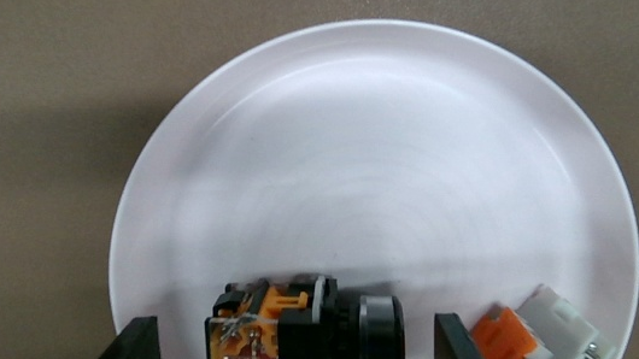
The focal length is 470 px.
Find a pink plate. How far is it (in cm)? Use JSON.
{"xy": [373, 164], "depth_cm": 17.2}
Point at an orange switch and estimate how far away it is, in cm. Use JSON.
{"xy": [306, 345], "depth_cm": 15.3}
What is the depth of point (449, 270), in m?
0.179
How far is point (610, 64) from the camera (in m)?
0.169
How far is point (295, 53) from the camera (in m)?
0.157
